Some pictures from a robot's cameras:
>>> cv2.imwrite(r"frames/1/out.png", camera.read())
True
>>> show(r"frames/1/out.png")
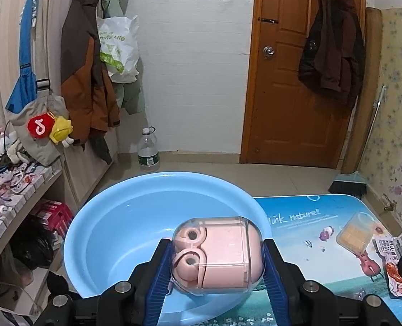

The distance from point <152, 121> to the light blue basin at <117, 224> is 1.42 metres.
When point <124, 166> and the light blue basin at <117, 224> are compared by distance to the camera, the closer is the light blue basin at <117, 224>.
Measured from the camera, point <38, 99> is 0.73 metres away.
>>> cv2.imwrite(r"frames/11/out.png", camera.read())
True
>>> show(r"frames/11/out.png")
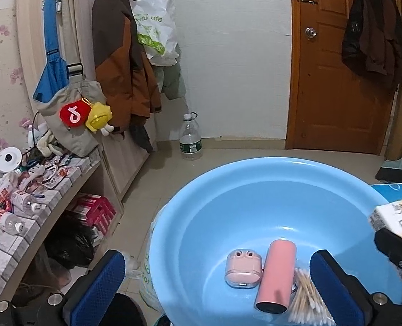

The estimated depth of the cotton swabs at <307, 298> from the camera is 0.17 metres.
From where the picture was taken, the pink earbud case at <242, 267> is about 0.22 metres away.
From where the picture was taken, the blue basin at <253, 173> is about 0.28 metres away.
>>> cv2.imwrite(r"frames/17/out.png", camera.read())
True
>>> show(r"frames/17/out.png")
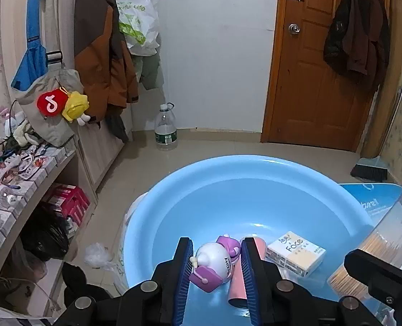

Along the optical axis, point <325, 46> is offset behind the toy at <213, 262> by 1.10 metres.
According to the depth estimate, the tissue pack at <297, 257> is 0.22 metres from the camera.
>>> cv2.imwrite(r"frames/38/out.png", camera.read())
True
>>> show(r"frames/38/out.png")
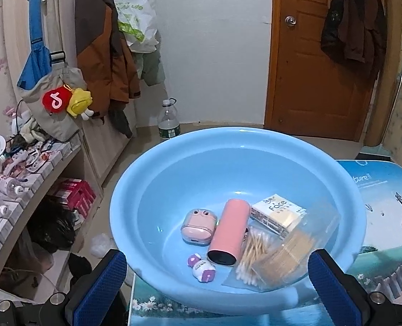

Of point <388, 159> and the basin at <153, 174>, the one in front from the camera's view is the basin at <153, 174>.
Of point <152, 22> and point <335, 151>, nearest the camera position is point <152, 22>.
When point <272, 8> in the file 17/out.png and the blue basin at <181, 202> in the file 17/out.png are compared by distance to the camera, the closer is the blue basin at <181, 202> in the file 17/out.png.
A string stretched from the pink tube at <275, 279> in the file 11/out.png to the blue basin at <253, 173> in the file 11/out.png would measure 0.13 metres.
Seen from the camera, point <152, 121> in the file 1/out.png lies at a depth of 1.65 metres.
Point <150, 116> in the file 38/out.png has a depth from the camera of 1.69 metres.
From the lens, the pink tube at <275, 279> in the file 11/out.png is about 0.20 metres away.
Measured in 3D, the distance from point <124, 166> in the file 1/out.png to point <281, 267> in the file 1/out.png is 1.76 metres.
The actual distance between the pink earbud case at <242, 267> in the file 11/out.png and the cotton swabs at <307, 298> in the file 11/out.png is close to 0.08 metres.
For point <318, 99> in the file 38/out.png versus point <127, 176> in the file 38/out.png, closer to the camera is point <127, 176> in the file 38/out.png.
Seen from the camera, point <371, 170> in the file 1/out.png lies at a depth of 1.34 metres.
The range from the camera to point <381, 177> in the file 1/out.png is 1.20 metres.
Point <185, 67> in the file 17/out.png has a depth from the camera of 1.42 metres.
